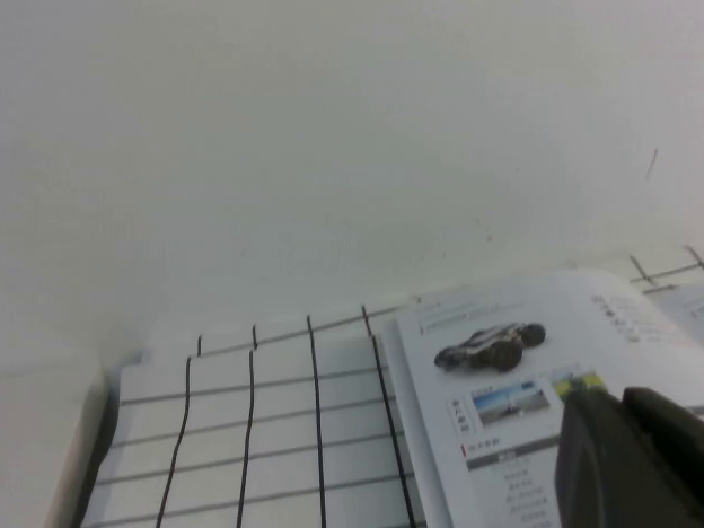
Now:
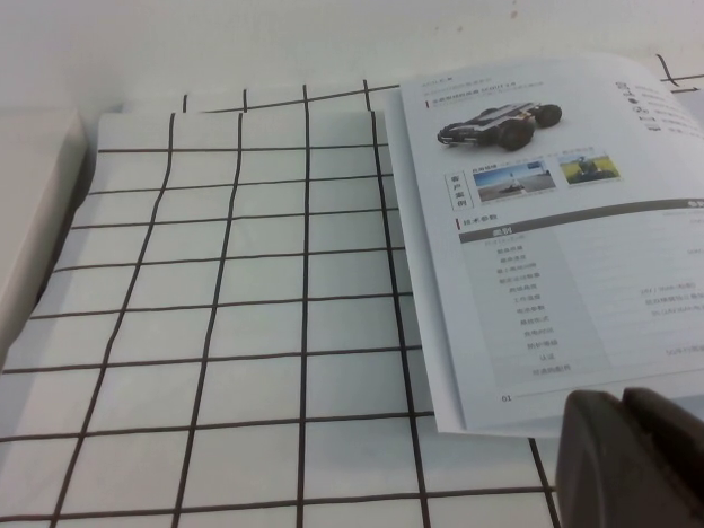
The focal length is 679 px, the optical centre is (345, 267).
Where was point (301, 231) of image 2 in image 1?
[316, 466]
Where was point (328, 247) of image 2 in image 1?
[343, 480]
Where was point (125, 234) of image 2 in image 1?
[146, 485]
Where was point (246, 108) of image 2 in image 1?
[256, 344]
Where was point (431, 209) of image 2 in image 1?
[437, 436]
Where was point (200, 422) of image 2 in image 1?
out of view
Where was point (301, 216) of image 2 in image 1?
[315, 448]
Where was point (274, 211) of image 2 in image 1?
[288, 447]
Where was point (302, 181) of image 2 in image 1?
[313, 412]
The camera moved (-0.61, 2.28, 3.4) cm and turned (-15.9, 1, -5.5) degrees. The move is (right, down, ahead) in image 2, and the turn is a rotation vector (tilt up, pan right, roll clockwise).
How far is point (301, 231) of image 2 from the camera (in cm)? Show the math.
Same point in image 1: (316, 466)
Lens distortion: small
With the camera's turn undone = (316, 466) rotated by (15.9, -1, 5.5) degrees = (296, 268)
Parallax in y = 268 - 231 = 37 px
Pixels from centre = 268 - 267 = 1 px
Depth = (focal length · move down - pixels from centre · move ahead) / parallax = (679 · 2.28 - 1 · 3.4) / 37 = (1548.12 - 3.4) / 37 = 1544.72 / 37 = 41.7 cm
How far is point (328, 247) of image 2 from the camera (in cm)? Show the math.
Same point in image 1: (343, 480)
Lens distortion: small
With the camera's turn undone = (343, 480) rotated by (15.9, -1, 5.5) degrees = (321, 284)
Parallax in y = 284 - 247 = 37 px
Pixels from centre = 284 - 267 = 17 px
Depth = (focal length · move down - pixels from centre · move ahead) / parallax = (679 · 2.28 - 17 · 3.4) / 37 = (1548.12 - 57.8) / 37 = 1490.32 / 37 = 40.3 cm
